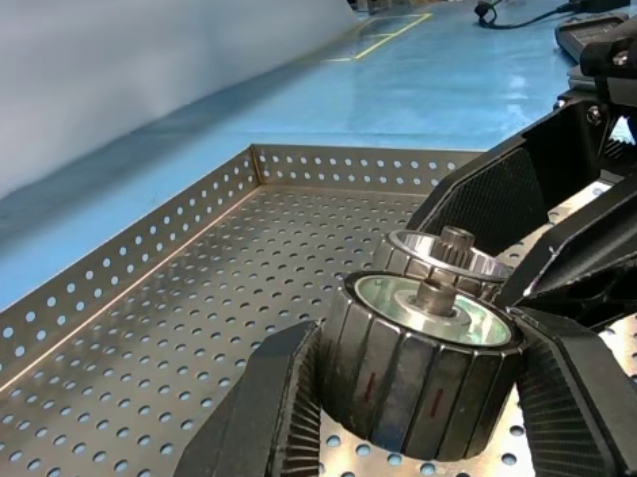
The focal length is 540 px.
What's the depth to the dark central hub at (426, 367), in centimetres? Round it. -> 8 centimetres.
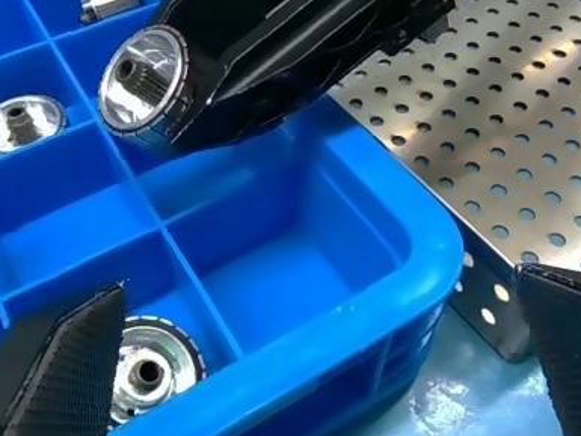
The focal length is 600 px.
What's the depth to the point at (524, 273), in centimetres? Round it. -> 11 centimetres.
